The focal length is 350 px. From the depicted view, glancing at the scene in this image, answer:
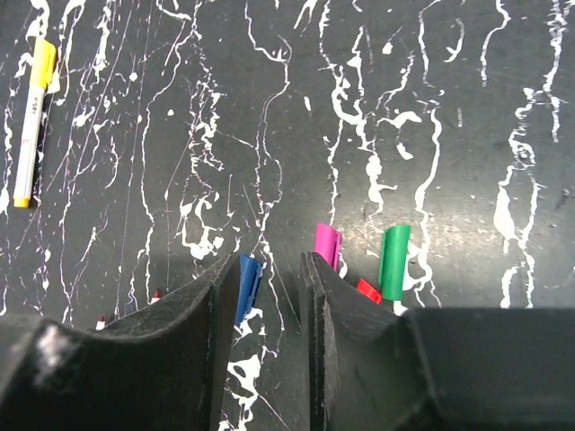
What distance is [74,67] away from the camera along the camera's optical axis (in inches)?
11.37

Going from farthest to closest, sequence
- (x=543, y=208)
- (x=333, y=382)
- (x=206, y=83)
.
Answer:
(x=206, y=83), (x=543, y=208), (x=333, y=382)

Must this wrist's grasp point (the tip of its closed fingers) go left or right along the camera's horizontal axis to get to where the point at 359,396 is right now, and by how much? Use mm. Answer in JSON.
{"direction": "right", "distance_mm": 19}

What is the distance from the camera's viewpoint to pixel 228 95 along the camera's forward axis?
24.6cm

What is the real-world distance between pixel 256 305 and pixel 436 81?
0.17 meters

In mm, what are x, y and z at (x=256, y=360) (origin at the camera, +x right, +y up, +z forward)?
(-19, -87, 216)

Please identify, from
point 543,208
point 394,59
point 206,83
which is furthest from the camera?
point 206,83

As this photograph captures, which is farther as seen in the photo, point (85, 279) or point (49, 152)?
point (49, 152)

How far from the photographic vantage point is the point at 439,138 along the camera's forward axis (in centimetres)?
20.4

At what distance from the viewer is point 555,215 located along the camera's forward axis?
0.600 ft

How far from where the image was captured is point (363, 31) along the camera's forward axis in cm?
22.5

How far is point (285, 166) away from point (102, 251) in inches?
5.86

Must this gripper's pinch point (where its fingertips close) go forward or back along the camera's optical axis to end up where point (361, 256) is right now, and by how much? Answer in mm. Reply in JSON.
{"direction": "forward", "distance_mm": 58}

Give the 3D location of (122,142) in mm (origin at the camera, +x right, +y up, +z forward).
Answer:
(-125, 58, 265)

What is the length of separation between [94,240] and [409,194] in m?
0.22

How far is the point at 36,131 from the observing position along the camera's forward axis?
284mm

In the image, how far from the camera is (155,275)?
243 mm

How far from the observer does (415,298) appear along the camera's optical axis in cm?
19.6

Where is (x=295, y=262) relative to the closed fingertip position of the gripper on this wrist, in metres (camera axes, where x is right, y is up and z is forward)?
(0.012, -0.010, 0.068)

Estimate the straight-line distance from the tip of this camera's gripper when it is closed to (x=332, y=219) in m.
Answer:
0.08

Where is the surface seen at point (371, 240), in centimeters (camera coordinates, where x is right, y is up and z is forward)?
(4.9, -1.2, 20.7)

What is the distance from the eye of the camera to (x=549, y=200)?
18.5cm

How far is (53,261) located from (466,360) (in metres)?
0.31

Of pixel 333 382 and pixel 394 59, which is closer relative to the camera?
pixel 333 382

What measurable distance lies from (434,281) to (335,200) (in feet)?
0.24

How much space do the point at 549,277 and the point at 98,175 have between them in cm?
29.9
